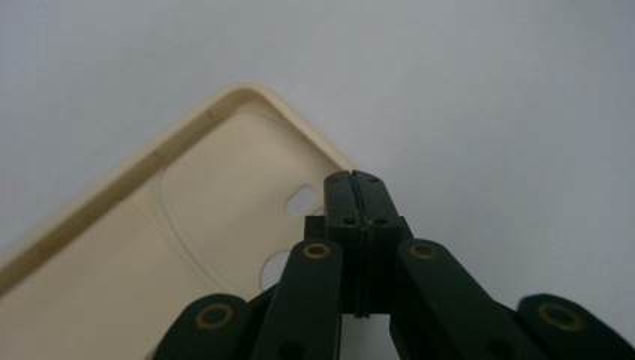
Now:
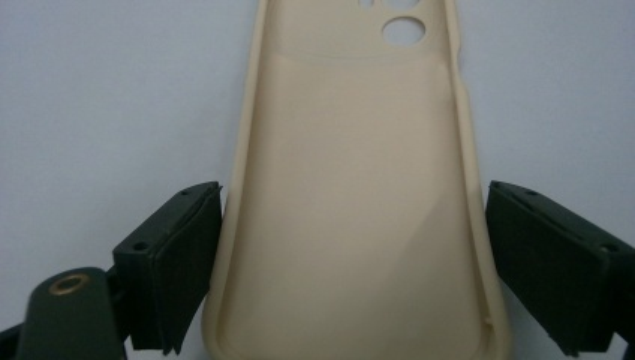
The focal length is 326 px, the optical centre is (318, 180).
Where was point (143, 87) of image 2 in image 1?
[57, 167]
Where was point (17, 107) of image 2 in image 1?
out of view
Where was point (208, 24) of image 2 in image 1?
[144, 79]
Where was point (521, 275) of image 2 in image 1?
on the gripper
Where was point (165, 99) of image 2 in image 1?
[89, 187]
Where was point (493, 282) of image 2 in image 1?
out of view
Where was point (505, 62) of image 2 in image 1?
[476, 157]
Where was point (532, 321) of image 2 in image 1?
out of view
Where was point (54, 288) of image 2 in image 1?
on the gripper
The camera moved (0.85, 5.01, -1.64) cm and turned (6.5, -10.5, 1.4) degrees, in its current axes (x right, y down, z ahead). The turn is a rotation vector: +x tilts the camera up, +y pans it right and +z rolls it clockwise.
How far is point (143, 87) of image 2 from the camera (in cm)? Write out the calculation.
In image 1: (57, 167)
Lens distortion: small
With the camera's turn undone = (57, 167) rotated by (-6.5, 10.5, -1.4) degrees = (143, 208)
Shift in y = 208 - 87 = 121 px
Pixels from centre = 208 - 180 = 28 px
Depth = (focal length · move down - pixels from centre · move ahead) / shift = (326 · 5.01 - 28 · (-1.64)) / 121 = (1633.26 - (-45.92)) / 121 = 1679.18 / 121 = 13.9 cm
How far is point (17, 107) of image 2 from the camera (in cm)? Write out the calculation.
In image 1: out of view, so can't triangulate
Depth ≈ 13.9 cm
